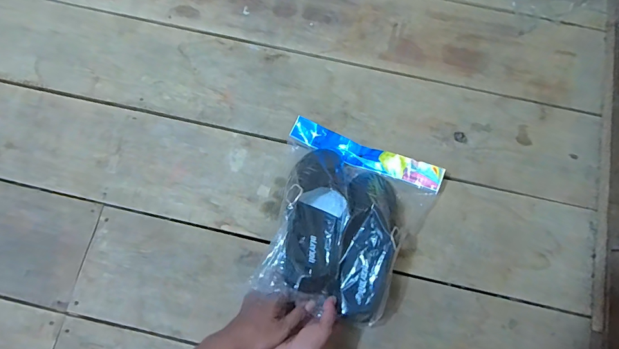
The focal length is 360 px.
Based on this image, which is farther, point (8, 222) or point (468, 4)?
point (468, 4)

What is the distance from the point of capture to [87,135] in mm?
682

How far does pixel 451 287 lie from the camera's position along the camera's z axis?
0.639 metres

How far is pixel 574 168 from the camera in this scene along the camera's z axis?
26.25 inches

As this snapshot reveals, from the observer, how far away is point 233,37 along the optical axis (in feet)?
2.431

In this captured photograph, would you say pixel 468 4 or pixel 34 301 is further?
pixel 468 4

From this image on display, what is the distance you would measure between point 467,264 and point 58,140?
2.567ft

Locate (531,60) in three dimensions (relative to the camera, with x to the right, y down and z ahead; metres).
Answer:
(0.435, -0.223, 0.713)

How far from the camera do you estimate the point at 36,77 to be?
0.717 meters

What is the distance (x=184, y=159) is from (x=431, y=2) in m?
0.591

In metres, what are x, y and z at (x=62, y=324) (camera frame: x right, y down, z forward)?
(-0.420, 0.255, 0.620)

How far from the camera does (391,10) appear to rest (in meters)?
0.750

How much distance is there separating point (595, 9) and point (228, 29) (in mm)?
736

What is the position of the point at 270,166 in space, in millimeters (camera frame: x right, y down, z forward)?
(-72, -15, 672)

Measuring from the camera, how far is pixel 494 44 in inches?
28.66

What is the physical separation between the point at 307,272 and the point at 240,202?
20.7cm

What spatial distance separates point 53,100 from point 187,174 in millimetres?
312

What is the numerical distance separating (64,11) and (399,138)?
0.733 m

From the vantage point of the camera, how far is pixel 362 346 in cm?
61.2

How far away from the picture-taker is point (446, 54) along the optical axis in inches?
28.85

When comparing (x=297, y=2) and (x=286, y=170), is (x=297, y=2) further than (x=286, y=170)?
Yes
